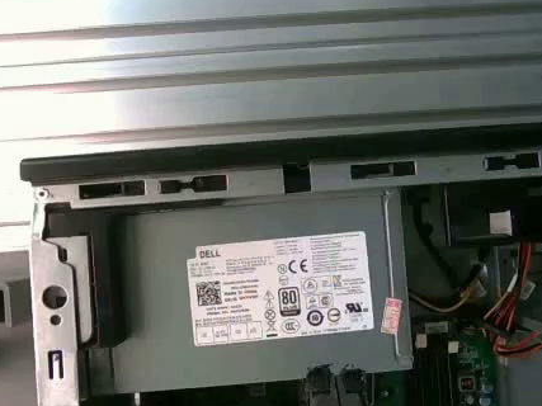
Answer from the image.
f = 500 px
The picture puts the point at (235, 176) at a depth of 20.8 cm.
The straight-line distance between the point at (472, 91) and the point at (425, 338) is 18.6 cm.
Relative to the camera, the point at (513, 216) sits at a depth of 21.5 cm.
